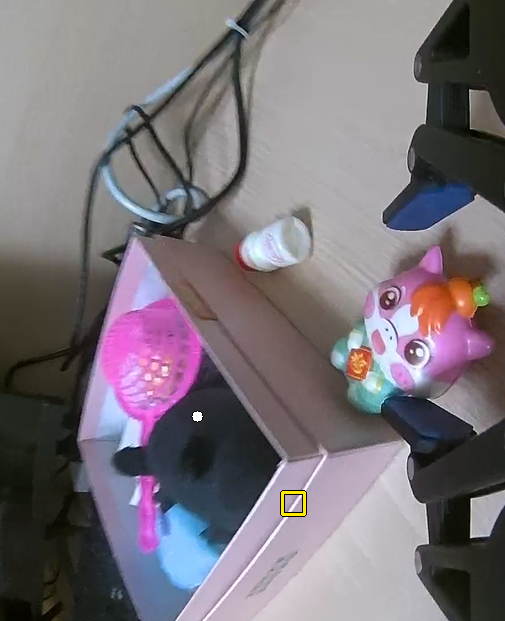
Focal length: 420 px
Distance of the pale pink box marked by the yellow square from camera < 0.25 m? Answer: Yep
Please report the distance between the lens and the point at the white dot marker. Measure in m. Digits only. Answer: 0.197
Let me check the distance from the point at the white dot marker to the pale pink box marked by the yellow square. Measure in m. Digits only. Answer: 0.069
